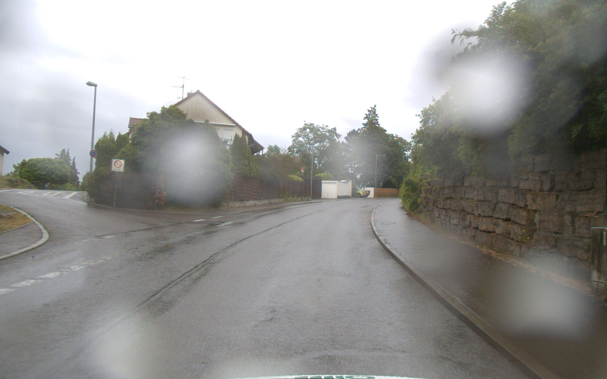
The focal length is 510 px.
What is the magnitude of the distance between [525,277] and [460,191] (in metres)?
7.95

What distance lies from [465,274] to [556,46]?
3886 millimetres

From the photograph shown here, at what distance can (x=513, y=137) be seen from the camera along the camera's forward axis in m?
10.1

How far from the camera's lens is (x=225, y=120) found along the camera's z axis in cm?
4080

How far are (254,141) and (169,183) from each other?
16066mm

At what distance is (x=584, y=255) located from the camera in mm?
8228

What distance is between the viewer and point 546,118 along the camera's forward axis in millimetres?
8828

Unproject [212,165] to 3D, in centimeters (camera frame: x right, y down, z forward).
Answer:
(-506, -103, 2692)

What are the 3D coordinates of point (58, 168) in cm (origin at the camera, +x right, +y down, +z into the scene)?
(-2752, -187, 5623)

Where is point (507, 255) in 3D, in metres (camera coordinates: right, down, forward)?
(4.40, 1.44, 11.27)

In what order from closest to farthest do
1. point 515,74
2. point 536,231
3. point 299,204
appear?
point 515,74 → point 536,231 → point 299,204

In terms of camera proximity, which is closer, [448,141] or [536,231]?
[536,231]

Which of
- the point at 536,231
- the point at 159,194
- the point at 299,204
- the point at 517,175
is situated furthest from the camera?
the point at 299,204

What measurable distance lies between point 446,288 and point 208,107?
35.0 meters

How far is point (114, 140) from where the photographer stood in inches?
1379

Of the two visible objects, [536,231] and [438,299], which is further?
[536,231]

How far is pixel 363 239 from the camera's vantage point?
1638 cm

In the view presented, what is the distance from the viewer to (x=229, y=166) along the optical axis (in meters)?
29.3

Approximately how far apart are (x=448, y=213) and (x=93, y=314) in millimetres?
14223

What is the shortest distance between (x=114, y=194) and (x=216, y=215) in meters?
5.38

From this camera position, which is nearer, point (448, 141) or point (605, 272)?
point (605, 272)

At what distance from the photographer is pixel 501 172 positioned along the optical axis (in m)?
12.8

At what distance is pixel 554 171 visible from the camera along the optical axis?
9998 millimetres
